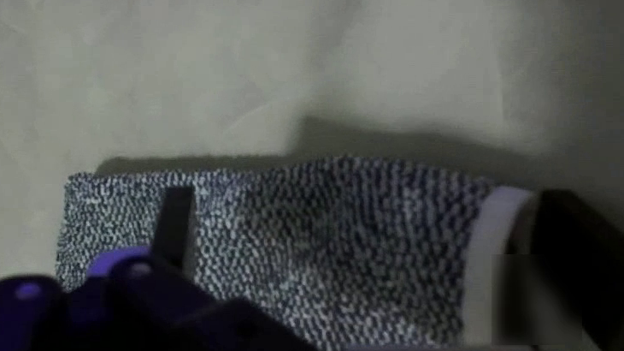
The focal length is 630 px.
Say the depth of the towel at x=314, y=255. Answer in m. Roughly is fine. around 0.20 meters
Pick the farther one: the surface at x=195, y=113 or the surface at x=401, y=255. the surface at x=195, y=113
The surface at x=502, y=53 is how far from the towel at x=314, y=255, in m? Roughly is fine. around 0.08 meters
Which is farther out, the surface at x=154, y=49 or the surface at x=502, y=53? the surface at x=154, y=49
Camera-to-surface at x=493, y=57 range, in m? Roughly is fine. around 0.19 meters
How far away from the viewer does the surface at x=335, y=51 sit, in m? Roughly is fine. around 0.23 meters
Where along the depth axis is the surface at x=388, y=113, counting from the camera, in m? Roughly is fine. around 0.21 meters
